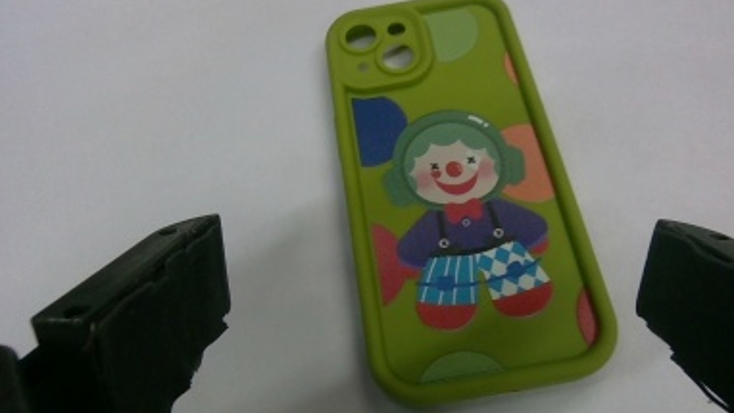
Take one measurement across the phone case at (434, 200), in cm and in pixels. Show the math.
Actual size: about 7.4 cm
Edge pixels: (349, 215), (565, 178)
Apparent size = sqrt((565 - 349)^2 + (215 - 178)^2) = 219 px
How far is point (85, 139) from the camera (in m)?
0.175
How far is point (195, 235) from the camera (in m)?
0.075
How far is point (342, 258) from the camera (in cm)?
15.0
